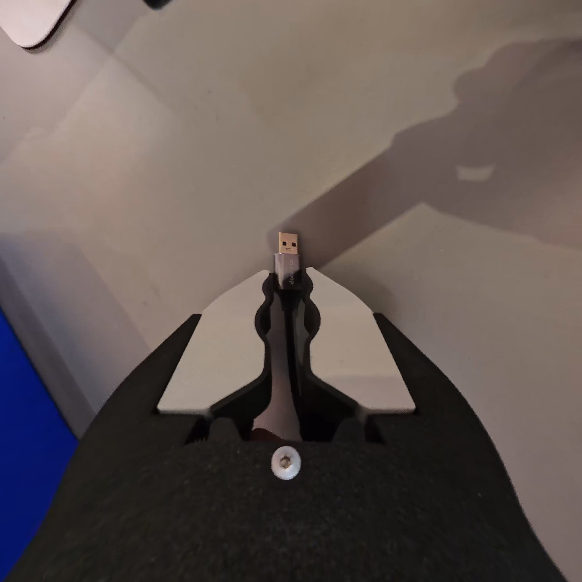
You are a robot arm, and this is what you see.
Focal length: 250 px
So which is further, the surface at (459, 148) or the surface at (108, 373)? the surface at (108, 373)
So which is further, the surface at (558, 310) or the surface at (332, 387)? the surface at (558, 310)
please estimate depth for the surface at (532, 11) 123 millimetres
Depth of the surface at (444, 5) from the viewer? 132 millimetres
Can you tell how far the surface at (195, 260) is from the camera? 164 millimetres
